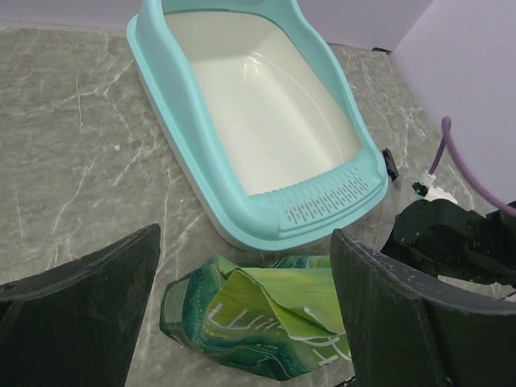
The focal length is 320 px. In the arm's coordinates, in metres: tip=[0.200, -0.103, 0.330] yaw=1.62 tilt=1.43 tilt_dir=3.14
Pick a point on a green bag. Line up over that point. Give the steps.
Green bag: pixel (269, 322)
Where the gripper would land: (181, 313)
Offset right in the image ≈ 0.066 m
Offset up in the image ≈ -0.015 m
Image right, in the arm's axes = (cos(yaw), sin(yaw)) = (cos(1.62), sin(1.62)) = (-0.049, 0.999)
Image up, in the arm's axes = (-sin(yaw), cos(yaw)) = (-0.999, -0.049)
Move = offset right · image right + offset up · image up = 0.066 · (-0.049, 0.999) + (-0.015) · (-0.999, -0.049) = (0.012, 0.067) m
Target = tip + move = (0.200, -0.103) + (0.012, 0.067) = (0.212, -0.036) m
Length of the move = √(0.012² + 0.067²) = 0.068 m
Lined up before moving (within 0.02 m)? 0.068 ≥ 0.02, so no
